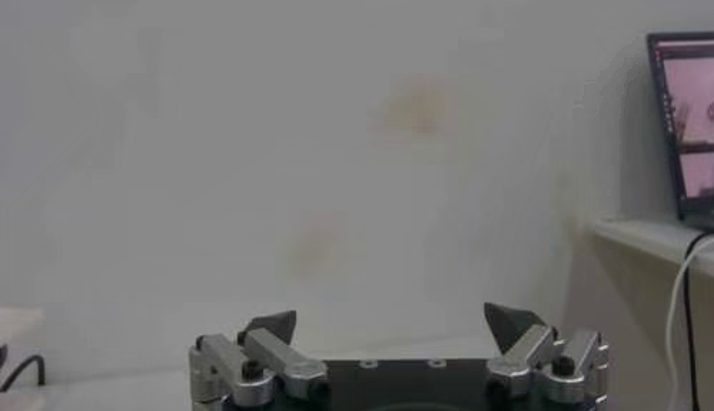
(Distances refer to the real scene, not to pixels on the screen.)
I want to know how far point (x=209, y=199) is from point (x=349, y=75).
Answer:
Approx. 24.5 centimeters
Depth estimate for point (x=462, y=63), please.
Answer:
Approx. 63.4 centimeters
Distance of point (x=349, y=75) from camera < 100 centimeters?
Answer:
Yes
